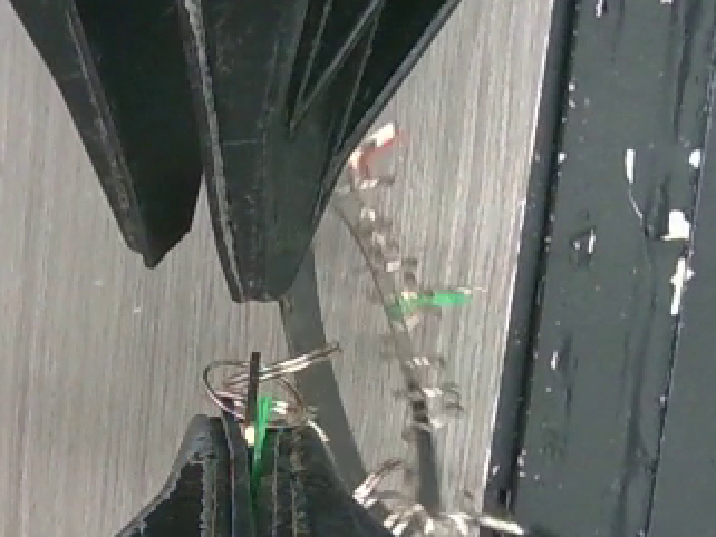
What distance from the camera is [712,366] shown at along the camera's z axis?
1.299 feet

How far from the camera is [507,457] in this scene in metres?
0.406

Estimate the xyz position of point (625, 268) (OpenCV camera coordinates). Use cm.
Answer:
(11.8, 0.1, 40.0)

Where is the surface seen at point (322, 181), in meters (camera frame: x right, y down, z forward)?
(-0.007, -0.015, 0.156)

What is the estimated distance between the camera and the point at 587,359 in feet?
1.319

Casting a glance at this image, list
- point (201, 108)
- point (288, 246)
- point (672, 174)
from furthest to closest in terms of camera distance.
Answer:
point (672, 174), point (288, 246), point (201, 108)

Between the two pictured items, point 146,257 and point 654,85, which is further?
point 654,85

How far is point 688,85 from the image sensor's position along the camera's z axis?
39.8cm

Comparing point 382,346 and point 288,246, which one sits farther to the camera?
point 382,346

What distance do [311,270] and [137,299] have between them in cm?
8.5

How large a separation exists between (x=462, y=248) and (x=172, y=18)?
272 millimetres

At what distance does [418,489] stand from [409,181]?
14.3 centimetres

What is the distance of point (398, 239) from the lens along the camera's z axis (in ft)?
1.337

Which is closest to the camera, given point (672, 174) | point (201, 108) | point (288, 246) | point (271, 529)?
point (271, 529)

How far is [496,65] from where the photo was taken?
0.404 m

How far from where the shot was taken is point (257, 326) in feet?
1.351

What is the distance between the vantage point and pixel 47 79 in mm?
417

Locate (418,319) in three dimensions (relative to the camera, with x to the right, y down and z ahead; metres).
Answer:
(0.027, 0.024, 0.407)

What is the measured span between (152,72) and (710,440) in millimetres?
331

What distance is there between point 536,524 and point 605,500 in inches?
1.29

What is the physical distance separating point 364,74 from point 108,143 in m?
0.046

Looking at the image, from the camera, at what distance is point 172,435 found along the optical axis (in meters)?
0.414
